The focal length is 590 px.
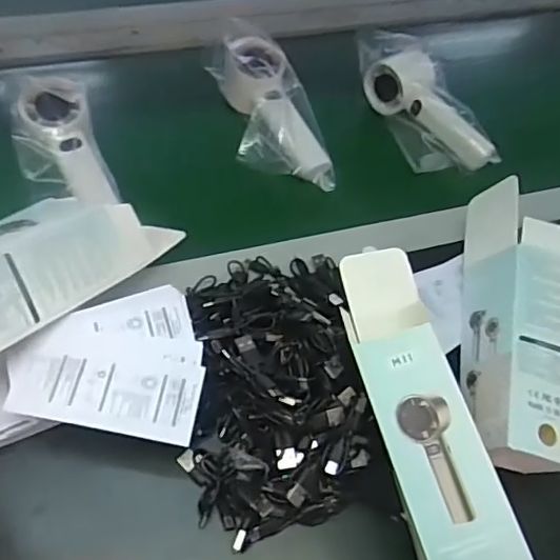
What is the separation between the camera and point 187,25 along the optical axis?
0.701 m

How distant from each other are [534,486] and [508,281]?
0.442m

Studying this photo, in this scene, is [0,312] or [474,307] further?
[474,307]

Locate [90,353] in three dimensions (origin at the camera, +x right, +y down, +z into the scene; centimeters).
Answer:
(-12.8, 4.9, 39.6)

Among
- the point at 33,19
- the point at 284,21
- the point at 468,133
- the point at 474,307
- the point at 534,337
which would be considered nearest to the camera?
the point at 534,337

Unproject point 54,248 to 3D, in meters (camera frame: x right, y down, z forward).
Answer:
(-0.154, -0.021, 0.400)

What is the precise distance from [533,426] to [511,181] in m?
0.214

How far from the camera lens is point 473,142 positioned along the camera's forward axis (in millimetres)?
610

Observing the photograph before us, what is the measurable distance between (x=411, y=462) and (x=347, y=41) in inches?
19.54

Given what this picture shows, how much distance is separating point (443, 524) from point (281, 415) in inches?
4.77

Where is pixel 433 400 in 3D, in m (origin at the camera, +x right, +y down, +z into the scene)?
(0.098, 0.077, 0.375)

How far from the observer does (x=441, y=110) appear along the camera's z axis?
0.624 m

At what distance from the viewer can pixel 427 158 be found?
62.3 cm

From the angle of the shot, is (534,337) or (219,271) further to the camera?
(219,271)

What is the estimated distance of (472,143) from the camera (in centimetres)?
61.0

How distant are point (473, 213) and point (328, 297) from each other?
0.155 metres

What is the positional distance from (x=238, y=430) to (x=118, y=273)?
14.6 centimetres

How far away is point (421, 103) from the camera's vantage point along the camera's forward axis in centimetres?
63.6

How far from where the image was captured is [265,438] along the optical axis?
1.329ft

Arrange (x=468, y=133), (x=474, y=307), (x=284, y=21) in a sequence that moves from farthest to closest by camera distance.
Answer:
1. (x=284, y=21)
2. (x=468, y=133)
3. (x=474, y=307)

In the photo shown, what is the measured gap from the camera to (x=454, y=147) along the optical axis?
62.3cm

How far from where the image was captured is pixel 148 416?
384 mm

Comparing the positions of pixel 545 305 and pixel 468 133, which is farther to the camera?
pixel 468 133
